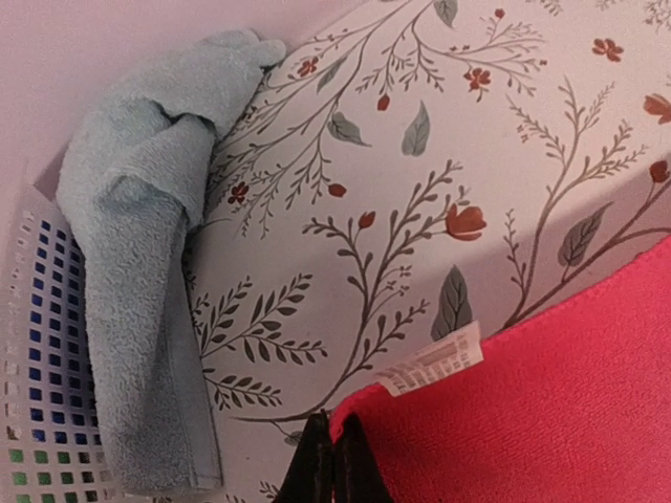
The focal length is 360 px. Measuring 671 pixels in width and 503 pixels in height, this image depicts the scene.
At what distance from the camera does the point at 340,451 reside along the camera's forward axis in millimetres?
74

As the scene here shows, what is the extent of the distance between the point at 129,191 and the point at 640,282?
0.677ft

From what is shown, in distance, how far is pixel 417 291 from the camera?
0.437 ft

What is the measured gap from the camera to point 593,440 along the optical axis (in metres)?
0.079

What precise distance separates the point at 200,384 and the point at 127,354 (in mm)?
43

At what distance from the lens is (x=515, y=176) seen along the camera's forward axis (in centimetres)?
12.7

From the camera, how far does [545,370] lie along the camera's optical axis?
3.64 inches

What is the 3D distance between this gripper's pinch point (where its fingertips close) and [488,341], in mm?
54

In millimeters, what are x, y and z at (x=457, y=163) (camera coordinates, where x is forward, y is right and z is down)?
(141, 52, -34)

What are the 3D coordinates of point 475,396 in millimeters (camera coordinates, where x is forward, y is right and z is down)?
(99, 45, 47)

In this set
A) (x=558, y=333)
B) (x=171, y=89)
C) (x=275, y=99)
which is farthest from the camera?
(x=275, y=99)

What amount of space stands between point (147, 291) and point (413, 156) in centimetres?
13.7

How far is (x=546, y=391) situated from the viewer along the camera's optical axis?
91mm

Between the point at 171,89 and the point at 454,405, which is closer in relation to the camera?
the point at 454,405

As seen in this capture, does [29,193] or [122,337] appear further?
[29,193]

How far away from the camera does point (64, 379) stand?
146 millimetres

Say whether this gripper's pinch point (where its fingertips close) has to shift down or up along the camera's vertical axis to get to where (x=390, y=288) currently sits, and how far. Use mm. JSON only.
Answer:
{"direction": "up", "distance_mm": 35}

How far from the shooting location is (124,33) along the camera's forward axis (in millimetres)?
185

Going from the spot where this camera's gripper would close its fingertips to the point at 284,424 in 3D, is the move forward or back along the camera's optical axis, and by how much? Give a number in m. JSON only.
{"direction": "forward", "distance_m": 0.048}

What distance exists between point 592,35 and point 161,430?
29.4 centimetres

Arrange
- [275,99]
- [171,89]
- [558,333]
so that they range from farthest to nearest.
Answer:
[275,99] → [171,89] → [558,333]

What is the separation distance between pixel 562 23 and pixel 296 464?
21.4 cm

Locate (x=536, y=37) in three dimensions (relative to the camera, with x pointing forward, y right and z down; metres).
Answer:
(0.138, 0.102, -0.105)

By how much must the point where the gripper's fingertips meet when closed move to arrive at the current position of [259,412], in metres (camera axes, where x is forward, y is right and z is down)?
(0.056, -0.034, 0.024)

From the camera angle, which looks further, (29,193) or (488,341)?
(29,193)

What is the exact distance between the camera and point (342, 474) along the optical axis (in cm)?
6.6

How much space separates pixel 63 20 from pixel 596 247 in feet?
1.027
